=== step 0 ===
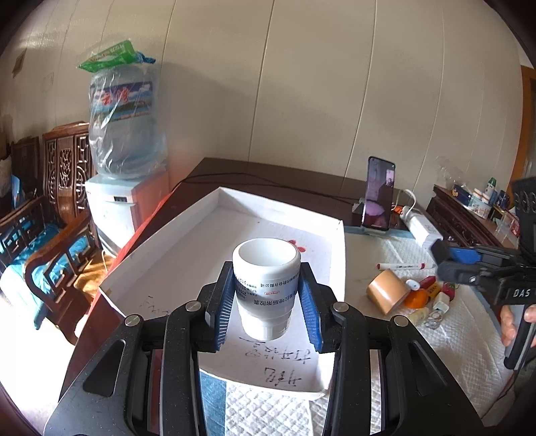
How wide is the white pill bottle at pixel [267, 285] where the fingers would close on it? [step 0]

about 31 millimetres

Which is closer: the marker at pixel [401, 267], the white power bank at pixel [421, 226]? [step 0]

the marker

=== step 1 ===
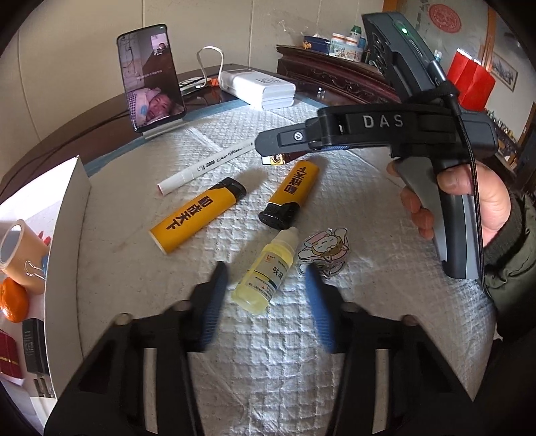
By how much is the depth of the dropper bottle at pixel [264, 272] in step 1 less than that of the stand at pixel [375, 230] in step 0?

298 millimetres

